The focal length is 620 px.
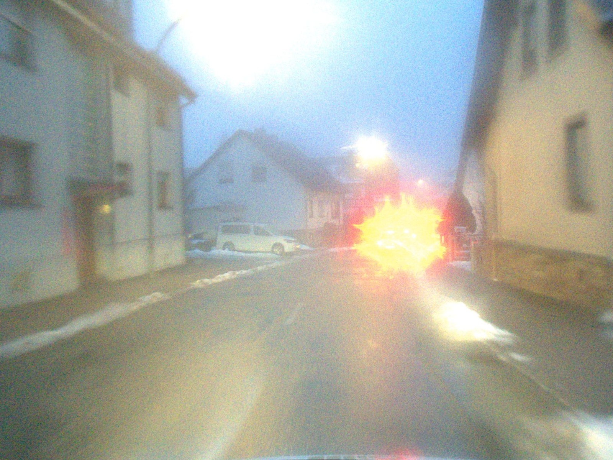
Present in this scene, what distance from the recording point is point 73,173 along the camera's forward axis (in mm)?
14482

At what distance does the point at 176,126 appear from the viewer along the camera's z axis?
23.7 m

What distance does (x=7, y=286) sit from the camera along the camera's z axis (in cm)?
1120

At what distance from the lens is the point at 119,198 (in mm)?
16915

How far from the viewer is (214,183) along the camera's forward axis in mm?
48432

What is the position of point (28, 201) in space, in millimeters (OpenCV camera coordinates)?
(-5594, -550, 12609)

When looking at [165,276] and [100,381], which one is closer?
[100,381]

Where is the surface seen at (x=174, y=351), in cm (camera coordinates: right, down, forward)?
(-168, 148, 794)

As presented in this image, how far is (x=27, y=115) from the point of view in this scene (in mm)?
12152

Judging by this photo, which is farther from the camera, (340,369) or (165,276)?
(165,276)

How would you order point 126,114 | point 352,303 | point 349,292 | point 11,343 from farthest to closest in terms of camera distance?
point 126,114 → point 349,292 → point 352,303 → point 11,343

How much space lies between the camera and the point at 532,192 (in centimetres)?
1444

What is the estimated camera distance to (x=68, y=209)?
13846 millimetres

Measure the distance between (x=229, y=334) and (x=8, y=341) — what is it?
9.93 feet

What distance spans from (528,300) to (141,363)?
7920mm

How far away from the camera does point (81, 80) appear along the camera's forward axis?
50.2 feet

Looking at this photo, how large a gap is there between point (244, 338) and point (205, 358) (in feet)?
4.20

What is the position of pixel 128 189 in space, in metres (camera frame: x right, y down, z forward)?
(-5.20, -1.14, 18.30)

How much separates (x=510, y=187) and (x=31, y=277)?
1168 cm

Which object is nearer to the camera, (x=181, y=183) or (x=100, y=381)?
(x=100, y=381)

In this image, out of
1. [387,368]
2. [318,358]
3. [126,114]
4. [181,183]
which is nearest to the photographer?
[387,368]

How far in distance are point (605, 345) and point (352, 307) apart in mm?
5256

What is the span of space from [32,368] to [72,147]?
27.2ft
